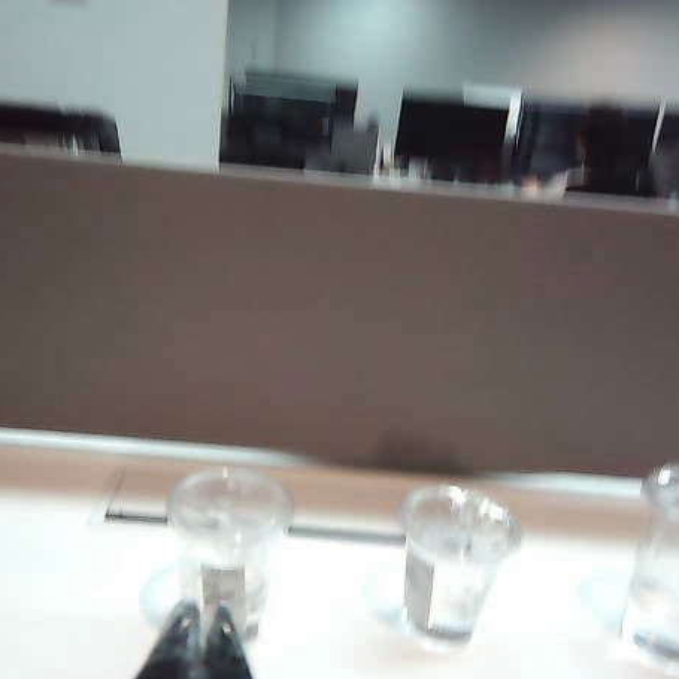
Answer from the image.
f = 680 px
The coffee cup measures 3 inches across.
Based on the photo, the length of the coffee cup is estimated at 5 inches.
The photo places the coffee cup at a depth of 20 inches.
